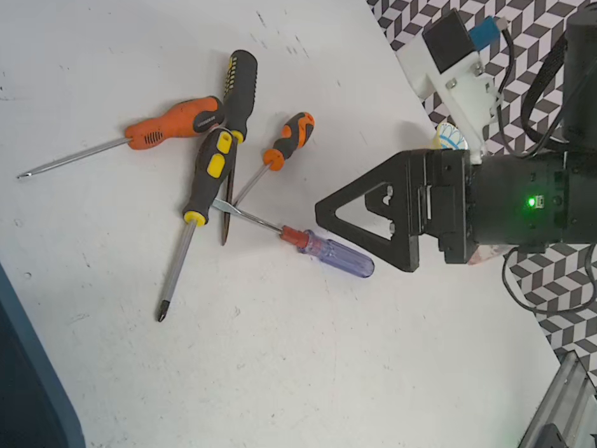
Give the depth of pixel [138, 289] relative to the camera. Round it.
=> 0.28 m
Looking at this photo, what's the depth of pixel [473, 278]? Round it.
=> 0.58 m
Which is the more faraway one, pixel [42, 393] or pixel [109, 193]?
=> Pixel [109, 193]
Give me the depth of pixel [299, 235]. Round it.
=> 0.38 m
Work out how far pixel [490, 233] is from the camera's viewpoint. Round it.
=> 0.26 m
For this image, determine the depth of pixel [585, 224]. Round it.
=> 0.23 m
